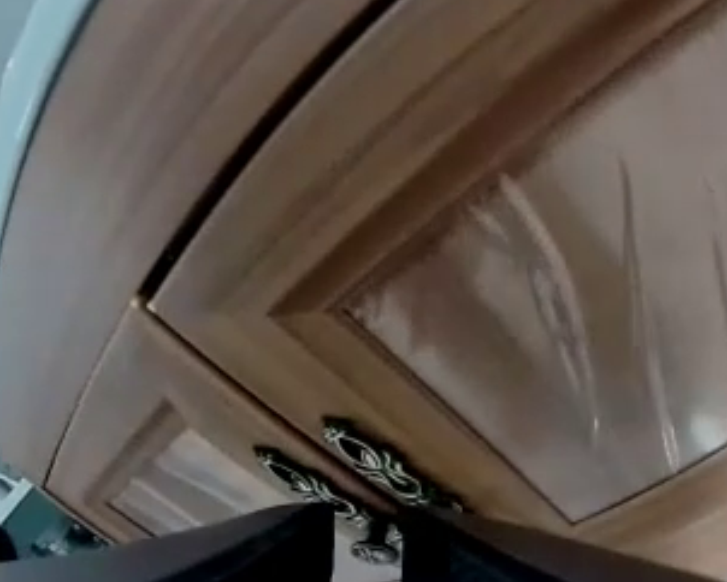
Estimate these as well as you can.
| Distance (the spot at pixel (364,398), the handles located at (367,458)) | 3.0 centimeters |
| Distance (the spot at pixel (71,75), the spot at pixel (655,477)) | 30.0 centimeters |
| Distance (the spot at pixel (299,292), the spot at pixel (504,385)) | 8.0 centimeters |
